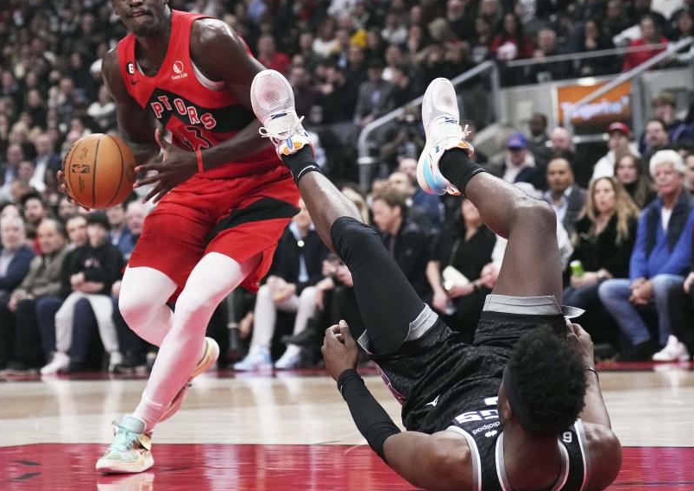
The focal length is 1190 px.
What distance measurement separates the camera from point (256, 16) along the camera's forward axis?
1649cm

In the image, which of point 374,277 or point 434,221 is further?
point 434,221

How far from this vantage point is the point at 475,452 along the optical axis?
9.05 ft

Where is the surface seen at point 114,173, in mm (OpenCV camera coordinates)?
(-833, -258, 4260)

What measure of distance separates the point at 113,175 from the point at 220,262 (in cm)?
59

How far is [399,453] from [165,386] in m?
1.29

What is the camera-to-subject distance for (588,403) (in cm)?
305

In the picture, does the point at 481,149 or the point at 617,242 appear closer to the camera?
the point at 617,242

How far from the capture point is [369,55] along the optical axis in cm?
1349

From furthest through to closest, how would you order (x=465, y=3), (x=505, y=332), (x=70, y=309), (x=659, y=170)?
(x=465, y=3) > (x=70, y=309) > (x=659, y=170) > (x=505, y=332)

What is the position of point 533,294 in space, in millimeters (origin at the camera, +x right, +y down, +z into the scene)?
(497, 130, 3165)

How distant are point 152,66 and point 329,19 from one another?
1088 cm

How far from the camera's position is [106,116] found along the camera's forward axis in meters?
15.0

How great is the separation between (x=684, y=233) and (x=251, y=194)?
15.2 feet

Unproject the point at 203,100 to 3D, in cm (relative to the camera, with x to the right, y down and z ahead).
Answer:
(-50, -51, 416)

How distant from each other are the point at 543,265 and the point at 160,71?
167cm

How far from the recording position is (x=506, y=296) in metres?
3.19

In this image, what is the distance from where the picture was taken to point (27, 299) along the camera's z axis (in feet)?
33.6

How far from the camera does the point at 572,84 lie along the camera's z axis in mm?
10692

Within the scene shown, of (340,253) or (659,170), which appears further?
(659,170)

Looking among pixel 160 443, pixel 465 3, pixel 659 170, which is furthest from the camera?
pixel 465 3

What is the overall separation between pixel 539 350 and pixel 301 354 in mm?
6617

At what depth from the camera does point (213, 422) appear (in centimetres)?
539
